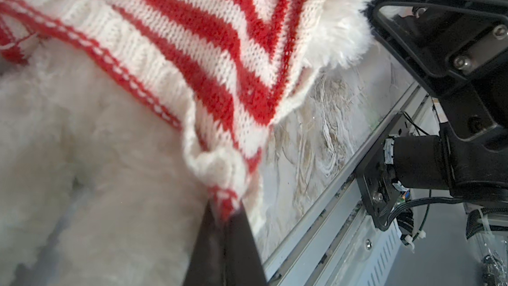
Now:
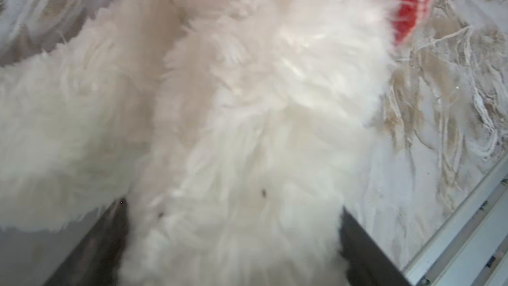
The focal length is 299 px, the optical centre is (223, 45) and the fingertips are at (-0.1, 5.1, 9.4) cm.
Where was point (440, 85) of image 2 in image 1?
[302, 114]
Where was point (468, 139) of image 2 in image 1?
[317, 159]
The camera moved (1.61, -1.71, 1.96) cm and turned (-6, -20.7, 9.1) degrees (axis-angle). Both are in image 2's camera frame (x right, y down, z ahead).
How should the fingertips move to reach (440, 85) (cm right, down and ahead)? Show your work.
Same point in image 1: (302, 114)
Lens distortion: small, but non-square pixels can throw off triangulation
Depth by eye ~ 25.1 cm
Right of the camera ~ 18.2 cm
Down from the camera ~ 3.1 cm
Offset = (right, down, depth) - fingertips = (18.2, 3.1, 25.1) - (-0.1, 5.1, 9.4) = (18.3, -2.0, 15.7) cm
Between the fingers? no
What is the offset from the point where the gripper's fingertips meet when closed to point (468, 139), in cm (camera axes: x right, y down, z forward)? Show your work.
Same point in image 1: (317, 159)
Lens distortion: small, but non-square pixels can throw off triangulation
Depth by eye ~ 24.8 cm
Right of the camera ~ 20.3 cm
Down from the camera ~ 7.2 cm
Offset = (right, down, depth) - fingertips = (20.3, 7.2, 24.8) - (-0.1, 5.1, 9.4) = (20.4, 2.1, 15.4) cm
Between the fingers? no
